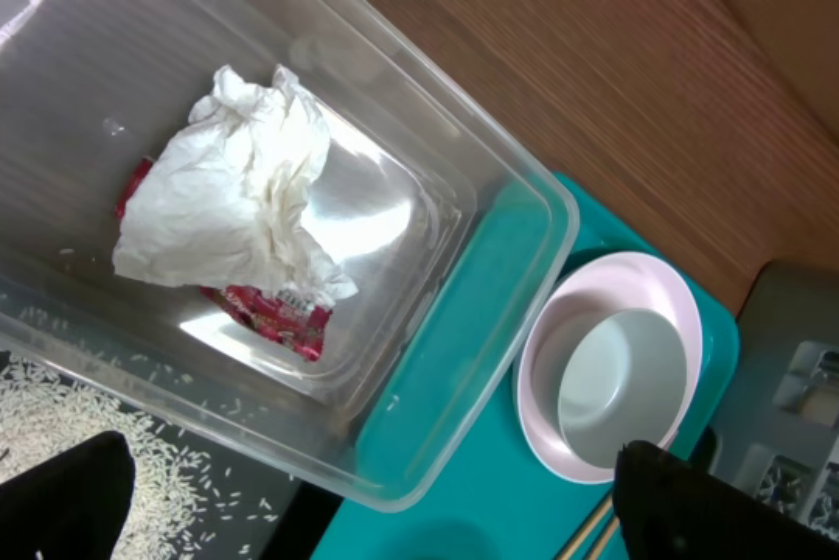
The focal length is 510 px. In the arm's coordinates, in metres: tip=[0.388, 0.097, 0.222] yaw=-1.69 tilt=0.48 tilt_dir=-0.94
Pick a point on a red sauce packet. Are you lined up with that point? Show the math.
Red sauce packet: pixel (283, 318)
Going straight down, the gripper lands at: (247, 297)
Error right in the image ~ 0.020 m
Error up in the image ~ -0.013 m
Image right, in the arm's axes = (cos(yaw), sin(yaw)) = (cos(-1.69), sin(-1.69)) = (-0.119, -0.993)
Image up, in the arm's axes = (-sin(yaw), cos(yaw)) = (0.993, -0.119)
Move = error right * image right + error up * image up = 0.020 * (-0.119, -0.993) + (-0.013) * (0.993, -0.119) = (-0.015, -0.018) m
New position = tip + move = (0.388, 0.097) + (-0.015, -0.018) = (0.373, 0.079) m
Length of the move = sqrt((-0.015)**2 + (-0.018)**2) = 0.023 m
Lined up (within 0.02 m)? 0.023 >= 0.02, so no
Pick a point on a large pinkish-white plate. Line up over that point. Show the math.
Large pinkish-white plate: pixel (628, 280)
Going straight down, the gripper lands at: (247, 297)
Error right in the image ~ 0.296 m
Error up in the image ~ -0.006 m, ignoring height (the point only appears above the landing spot because of the viewpoint)
Image right, in the arm's axes = (cos(yaw), sin(yaw)) = (cos(-1.69), sin(-1.69)) = (-0.119, -0.993)
Image up, in the arm's axes = (-sin(yaw), cos(yaw)) = (0.993, -0.119)
Move = error right * image right + error up * image up = 0.296 * (-0.119, -0.993) + (-0.006) * (0.993, -0.119) = (-0.041, -0.293) m
New position = tip + move = (0.388, 0.097) + (-0.041, -0.293) = (0.347, -0.196) m
Length of the move = sqrt((-0.041)**2 + (-0.293)**2) = 0.296 m
Lined up before the move (within 0.02 m)? 0.296 >= 0.02, so no
